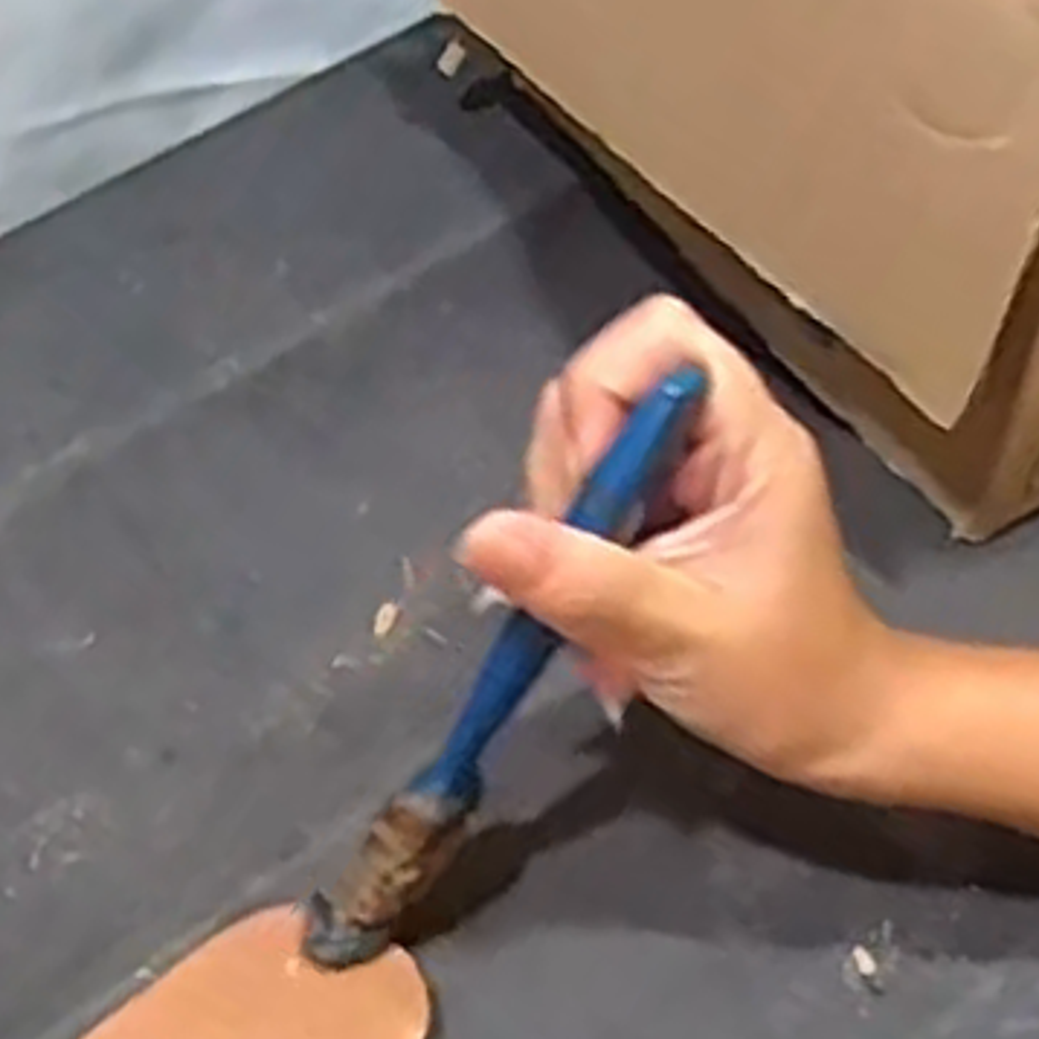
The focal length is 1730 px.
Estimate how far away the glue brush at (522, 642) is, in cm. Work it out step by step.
Opposite edges: (707, 380), (324, 966)
Physical size across the view ≈ 15.0 cm
Apparent size = √((707 - 324)² + (966 - 380)²) = 700 px
Depth = focal length × physical size / apparent size = 1730 × 15.0 / 700 = 37.1 cm
